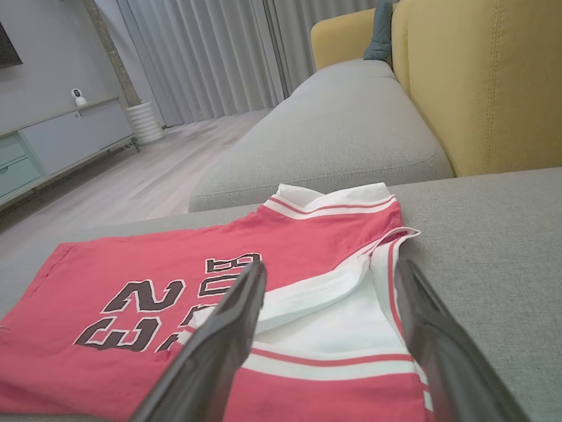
In this image, the depth of pixel column 191, row 311 is roughly 27.2 cm.
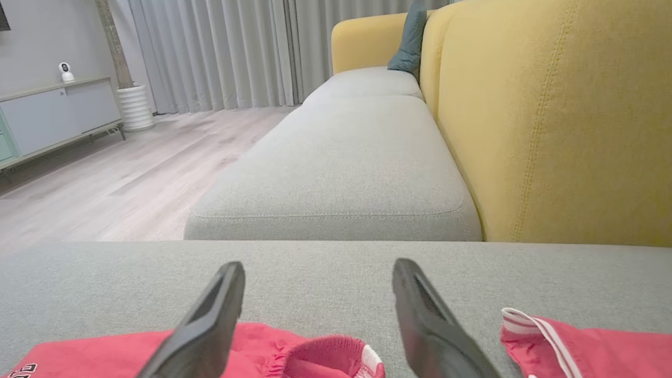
In this image, the depth of the shorts located at column 96, row 374 is roughly 23.8 cm.
